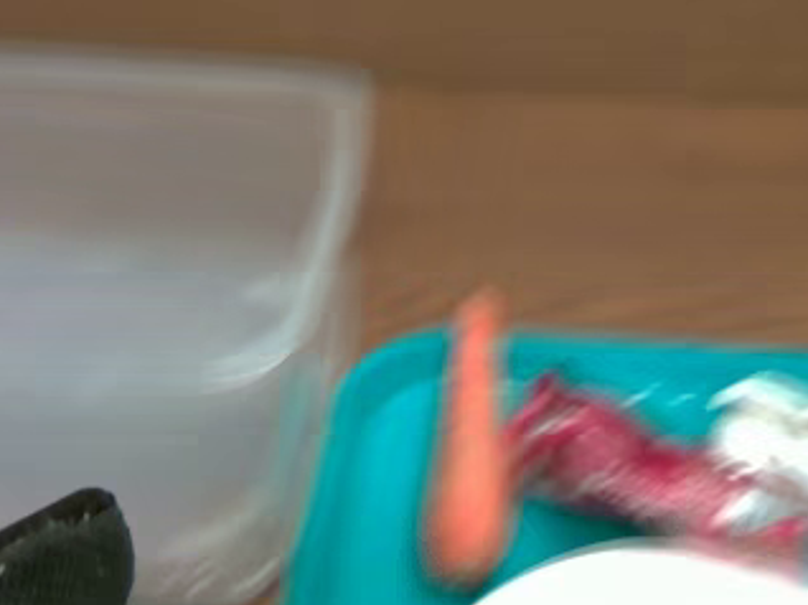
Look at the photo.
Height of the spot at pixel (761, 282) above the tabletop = 0.0 cm
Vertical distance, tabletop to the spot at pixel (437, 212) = 0.0 cm
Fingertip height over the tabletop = 17.2 cm
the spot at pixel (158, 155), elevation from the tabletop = 6.5 cm
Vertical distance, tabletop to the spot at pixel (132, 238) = 1.5 cm
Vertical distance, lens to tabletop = 25.4 cm
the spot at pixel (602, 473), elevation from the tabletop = 2.5 cm
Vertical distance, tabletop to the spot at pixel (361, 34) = 3.1 cm
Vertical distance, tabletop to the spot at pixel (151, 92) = 9.8 cm
